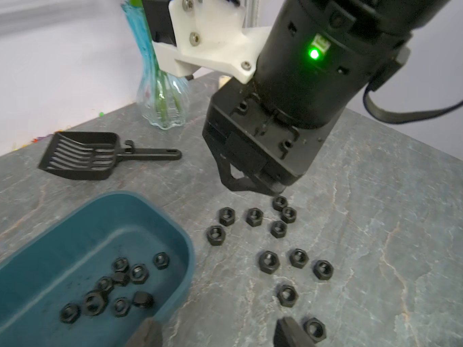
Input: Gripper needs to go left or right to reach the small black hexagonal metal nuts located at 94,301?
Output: left
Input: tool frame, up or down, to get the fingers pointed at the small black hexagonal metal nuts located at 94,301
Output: down
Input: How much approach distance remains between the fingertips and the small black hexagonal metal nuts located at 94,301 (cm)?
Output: 12 centimetres
